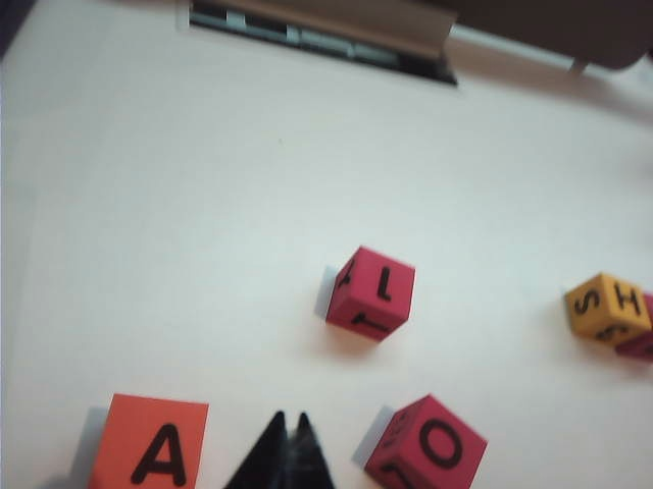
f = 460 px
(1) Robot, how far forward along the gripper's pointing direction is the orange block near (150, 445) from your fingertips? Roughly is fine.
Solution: Roughly 10 cm
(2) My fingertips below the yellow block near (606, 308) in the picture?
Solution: Yes
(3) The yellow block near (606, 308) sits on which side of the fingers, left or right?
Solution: Right
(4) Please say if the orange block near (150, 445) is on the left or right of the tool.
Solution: Left
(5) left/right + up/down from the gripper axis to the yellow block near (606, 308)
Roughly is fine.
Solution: Right: 26 cm / down: 19 cm
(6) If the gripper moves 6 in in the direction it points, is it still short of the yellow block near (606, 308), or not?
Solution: Yes
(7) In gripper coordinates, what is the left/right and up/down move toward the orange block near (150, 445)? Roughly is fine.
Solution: Left: 9 cm / down: 13 cm
